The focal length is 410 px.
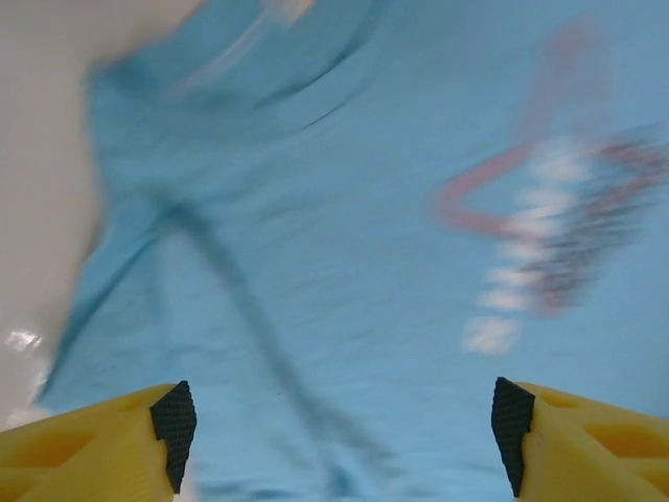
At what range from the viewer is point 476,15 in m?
0.209

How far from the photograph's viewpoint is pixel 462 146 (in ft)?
0.744

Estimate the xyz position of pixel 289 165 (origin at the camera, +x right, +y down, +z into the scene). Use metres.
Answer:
(-0.022, -0.040, 0.196)

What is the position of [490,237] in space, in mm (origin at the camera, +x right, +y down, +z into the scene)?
(95, -8, 251)

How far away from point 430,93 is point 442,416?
0.672 ft

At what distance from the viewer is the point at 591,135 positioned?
0.849 feet

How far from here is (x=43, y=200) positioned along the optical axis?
0.540 ft

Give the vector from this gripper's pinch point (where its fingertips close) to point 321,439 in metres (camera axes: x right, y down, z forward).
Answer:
(-0.010, 0.078, 0.151)

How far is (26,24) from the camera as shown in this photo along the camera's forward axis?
0.149 meters

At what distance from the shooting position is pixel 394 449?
10.57 inches

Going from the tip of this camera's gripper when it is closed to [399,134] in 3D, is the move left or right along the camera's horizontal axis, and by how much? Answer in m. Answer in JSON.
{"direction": "right", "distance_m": 0.032}

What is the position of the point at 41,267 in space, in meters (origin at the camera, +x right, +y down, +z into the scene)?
(-0.123, 0.007, 0.171)

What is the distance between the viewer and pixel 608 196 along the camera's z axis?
0.278m

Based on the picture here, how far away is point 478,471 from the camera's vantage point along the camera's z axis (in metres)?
0.305

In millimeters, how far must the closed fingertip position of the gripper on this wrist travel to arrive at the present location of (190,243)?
124

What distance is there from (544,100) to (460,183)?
72mm

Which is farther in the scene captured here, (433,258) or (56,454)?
(433,258)

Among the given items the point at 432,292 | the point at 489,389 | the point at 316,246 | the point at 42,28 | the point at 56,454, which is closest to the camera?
the point at 56,454

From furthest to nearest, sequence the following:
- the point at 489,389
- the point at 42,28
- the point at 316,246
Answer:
the point at 489,389 > the point at 316,246 > the point at 42,28

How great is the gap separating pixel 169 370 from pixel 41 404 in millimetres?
56

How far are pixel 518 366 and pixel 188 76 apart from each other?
274mm

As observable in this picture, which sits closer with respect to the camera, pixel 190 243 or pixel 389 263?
pixel 190 243

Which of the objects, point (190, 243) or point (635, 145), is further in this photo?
point (635, 145)

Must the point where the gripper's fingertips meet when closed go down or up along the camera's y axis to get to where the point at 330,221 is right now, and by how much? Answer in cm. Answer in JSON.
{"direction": "up", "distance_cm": 5.0}

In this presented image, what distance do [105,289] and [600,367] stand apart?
1.165 feet

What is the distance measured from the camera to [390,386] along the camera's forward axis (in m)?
0.253

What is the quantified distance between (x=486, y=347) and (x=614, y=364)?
14.2cm
